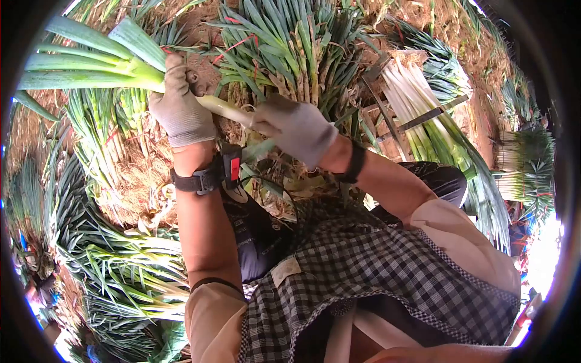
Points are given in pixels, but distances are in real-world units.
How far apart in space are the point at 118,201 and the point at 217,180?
73.5 centimetres

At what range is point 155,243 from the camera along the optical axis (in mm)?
679

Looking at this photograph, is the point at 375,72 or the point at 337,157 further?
the point at 375,72

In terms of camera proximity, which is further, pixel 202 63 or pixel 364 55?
pixel 364 55

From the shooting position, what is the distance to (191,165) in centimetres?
21.6

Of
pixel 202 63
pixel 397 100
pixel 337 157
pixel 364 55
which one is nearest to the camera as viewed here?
pixel 337 157

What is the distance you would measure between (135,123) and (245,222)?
704 mm

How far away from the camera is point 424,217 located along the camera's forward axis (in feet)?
0.706

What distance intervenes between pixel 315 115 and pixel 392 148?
792mm

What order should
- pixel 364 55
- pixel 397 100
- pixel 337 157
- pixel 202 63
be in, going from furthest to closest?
pixel 364 55, pixel 202 63, pixel 397 100, pixel 337 157

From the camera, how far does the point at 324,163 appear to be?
249 millimetres

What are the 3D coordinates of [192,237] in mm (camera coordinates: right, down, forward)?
(-139, 85, 244)

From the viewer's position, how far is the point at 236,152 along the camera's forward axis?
26.2 cm

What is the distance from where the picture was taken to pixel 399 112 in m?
0.596

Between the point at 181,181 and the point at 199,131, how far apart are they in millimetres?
72

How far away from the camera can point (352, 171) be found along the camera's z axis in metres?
0.259

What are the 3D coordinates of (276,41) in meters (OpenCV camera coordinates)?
(-0.035, -0.534, 0.564)

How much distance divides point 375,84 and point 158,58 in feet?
2.416

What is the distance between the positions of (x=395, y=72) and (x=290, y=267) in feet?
2.397

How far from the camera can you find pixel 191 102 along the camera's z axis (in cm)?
18.7

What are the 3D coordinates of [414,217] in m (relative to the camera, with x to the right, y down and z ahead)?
(0.204, 0.057, 0.237)

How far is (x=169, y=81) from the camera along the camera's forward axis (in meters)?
0.166

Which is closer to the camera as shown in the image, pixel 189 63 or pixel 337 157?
pixel 337 157
